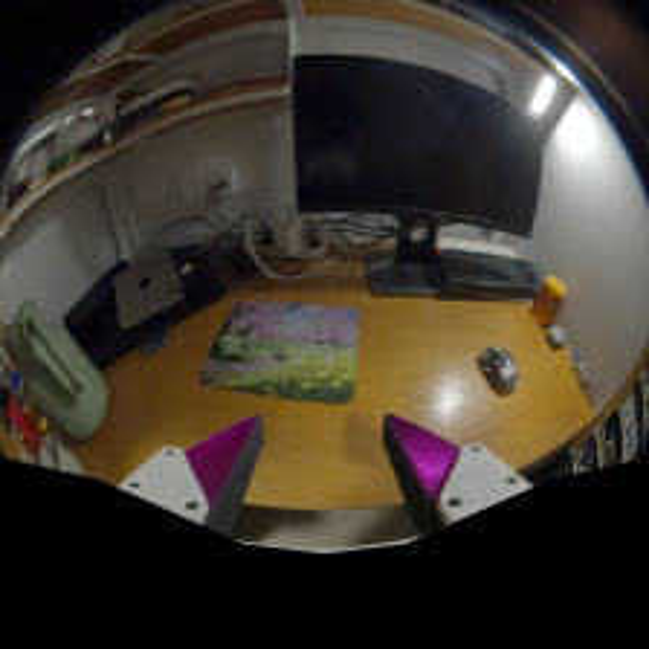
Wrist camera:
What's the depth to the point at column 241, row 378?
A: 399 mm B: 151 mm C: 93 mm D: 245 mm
A: 399 mm
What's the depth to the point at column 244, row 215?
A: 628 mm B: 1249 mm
A: 628 mm
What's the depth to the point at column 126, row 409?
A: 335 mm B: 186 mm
A: 335 mm
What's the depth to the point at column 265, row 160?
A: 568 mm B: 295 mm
A: 568 mm
